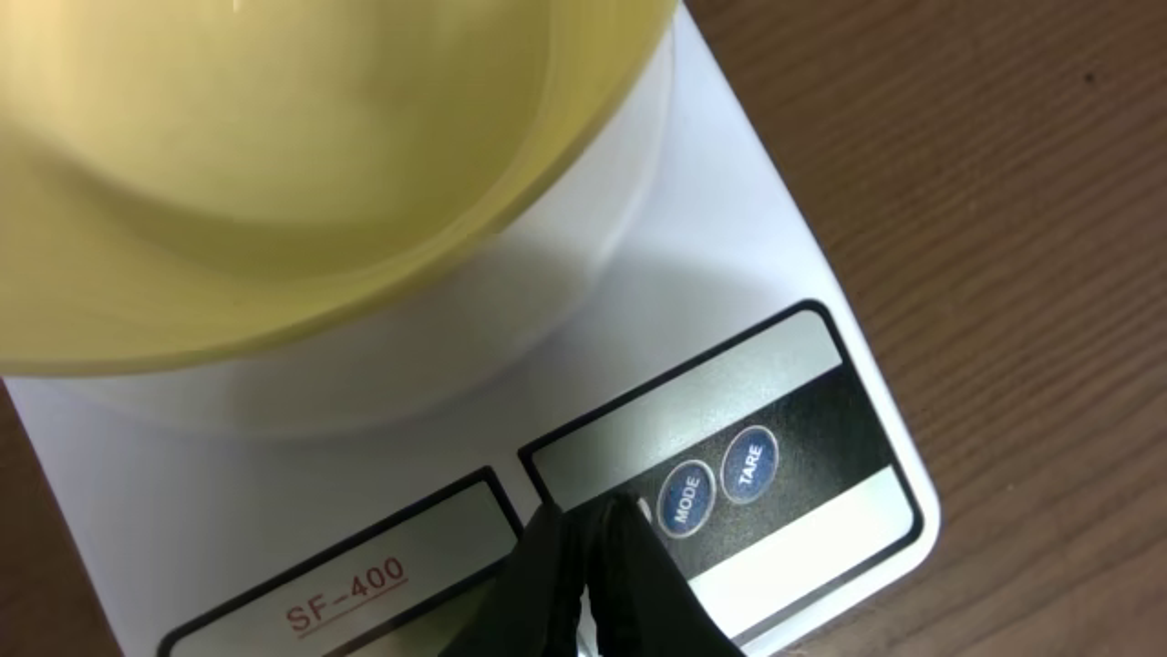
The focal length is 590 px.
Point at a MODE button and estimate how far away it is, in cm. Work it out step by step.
Location: (679, 497)
Edge pixels: (687, 462), (687, 535)
Size in pixels = 535 - 462 = 73 px
Physical size ≈ 1.4 cm
Distance = focal length * physical size / size in pixels = 590 * 1.4 / 73 = 11.3 cm
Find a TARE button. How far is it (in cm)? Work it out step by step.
Location: (748, 464)
Edge pixels: (749, 427), (749, 502)
Size in pixels = 502 - 427 = 75 px
Physical size ≈ 1.5 cm
Distance = focal length * physical size / size in pixels = 590 * 1.5 / 75 = 11.8 cm
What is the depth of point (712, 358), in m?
0.116
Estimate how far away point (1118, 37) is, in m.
0.156
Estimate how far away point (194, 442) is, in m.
0.107
